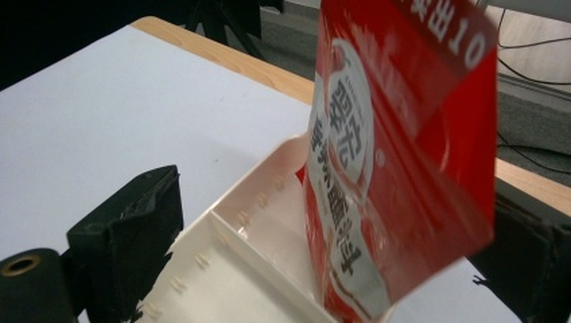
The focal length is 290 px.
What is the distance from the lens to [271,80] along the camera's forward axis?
1.451 feet

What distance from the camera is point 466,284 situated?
243mm

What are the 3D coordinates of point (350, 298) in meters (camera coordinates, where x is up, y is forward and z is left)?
(-0.072, 0.154, -0.035)

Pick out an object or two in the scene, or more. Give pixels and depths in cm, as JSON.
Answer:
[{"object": "bin", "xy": [236, 268], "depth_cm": 24.7}, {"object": "pouch", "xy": [396, 155], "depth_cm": 8.1}]

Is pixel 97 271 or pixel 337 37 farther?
pixel 337 37

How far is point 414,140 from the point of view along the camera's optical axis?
72 mm

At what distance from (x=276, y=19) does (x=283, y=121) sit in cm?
163.3

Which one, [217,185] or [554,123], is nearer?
[217,185]

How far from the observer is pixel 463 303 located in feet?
0.77

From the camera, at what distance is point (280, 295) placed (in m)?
0.23

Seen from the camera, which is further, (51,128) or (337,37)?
(51,128)

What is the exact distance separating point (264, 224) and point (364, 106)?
187 millimetres

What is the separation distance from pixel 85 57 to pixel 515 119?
1.47 metres

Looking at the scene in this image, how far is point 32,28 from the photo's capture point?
92.9 centimetres

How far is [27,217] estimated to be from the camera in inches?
11.71

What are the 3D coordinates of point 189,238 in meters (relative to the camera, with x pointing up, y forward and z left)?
(-0.060, 0.224, 0.073)

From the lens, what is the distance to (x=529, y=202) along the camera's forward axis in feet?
0.21

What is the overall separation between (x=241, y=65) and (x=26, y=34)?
911mm
